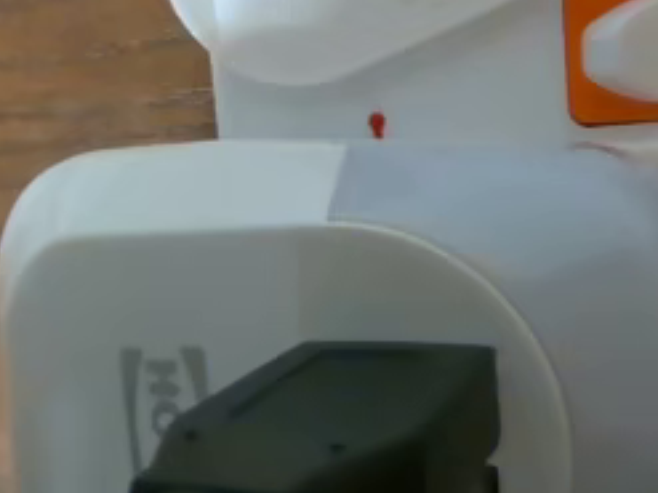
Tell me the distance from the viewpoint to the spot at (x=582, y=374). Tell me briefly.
Looking through the camera, the spot at (x=582, y=374) is about 2.7 in away.
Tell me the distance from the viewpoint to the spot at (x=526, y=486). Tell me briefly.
Looking through the camera, the spot at (x=526, y=486) is about 2.7 in away.
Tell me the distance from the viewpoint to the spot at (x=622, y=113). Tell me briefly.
Looking through the camera, the spot at (x=622, y=113) is about 3.6 in away.
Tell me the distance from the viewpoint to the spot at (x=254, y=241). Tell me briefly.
Looking through the camera, the spot at (x=254, y=241) is about 2.9 in away.
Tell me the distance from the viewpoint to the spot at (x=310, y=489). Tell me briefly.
Looking through the camera, the spot at (x=310, y=489) is about 1.7 in away.
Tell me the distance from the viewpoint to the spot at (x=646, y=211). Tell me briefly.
Looking through the camera, the spot at (x=646, y=211) is about 2.8 in away.
